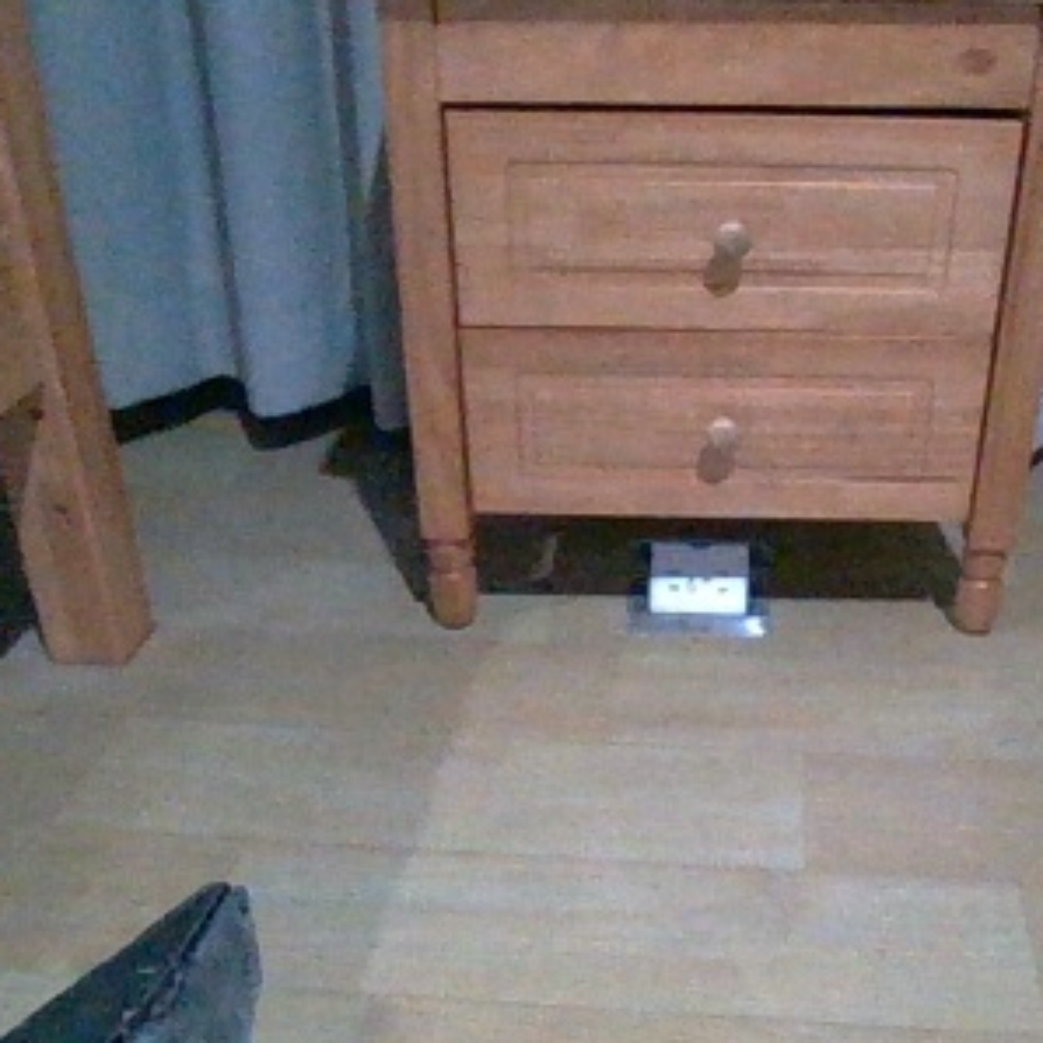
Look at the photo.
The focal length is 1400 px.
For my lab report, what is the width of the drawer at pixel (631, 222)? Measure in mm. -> The drawer at pixel (631, 222): about 136 mm.
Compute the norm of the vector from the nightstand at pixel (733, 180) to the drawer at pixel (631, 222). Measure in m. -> approx 0.071 m
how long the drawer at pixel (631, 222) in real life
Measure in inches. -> It measures roughly 14.3 in.
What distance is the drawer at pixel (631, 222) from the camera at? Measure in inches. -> The camera is 36.1 in from the drawer at pixel (631, 222).
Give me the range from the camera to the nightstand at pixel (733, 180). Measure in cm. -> Roughly 90.2 cm.
